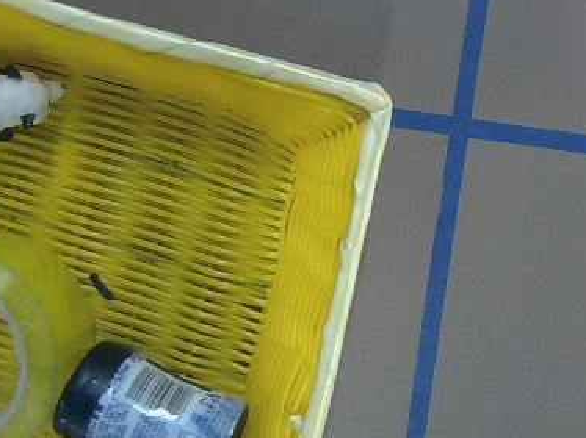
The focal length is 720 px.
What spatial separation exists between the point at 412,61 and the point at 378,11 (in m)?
0.032

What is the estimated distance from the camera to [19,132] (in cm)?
37.6

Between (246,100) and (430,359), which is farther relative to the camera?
(430,359)

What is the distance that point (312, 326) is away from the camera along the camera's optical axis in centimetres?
31.8

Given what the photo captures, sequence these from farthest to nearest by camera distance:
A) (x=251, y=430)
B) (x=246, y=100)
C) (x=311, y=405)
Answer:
(x=251, y=430) → (x=246, y=100) → (x=311, y=405)

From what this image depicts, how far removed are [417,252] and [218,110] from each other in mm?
125

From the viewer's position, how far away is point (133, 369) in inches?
13.60

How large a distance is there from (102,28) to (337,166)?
11.3 centimetres

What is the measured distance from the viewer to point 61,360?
1.112 ft

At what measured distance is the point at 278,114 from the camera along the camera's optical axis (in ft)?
1.096

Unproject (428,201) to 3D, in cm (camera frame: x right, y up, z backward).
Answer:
(7.1, 0.9, -37.2)

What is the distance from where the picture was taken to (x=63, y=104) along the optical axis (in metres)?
0.374

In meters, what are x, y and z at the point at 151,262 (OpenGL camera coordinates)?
(-0.071, -0.022, -0.377)

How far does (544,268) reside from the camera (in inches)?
14.61

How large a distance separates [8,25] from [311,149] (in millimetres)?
146

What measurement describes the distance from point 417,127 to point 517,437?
0.563ft

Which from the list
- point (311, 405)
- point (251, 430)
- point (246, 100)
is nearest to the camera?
point (311, 405)

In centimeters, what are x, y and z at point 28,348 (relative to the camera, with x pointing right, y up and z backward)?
(-11.6, -5.7, -33.4)

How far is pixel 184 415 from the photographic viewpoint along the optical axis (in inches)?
13.27

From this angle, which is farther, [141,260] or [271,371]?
[141,260]

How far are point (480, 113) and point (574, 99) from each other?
0.050 meters

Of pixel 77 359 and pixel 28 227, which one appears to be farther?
pixel 28 227

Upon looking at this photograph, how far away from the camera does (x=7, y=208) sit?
1.251ft
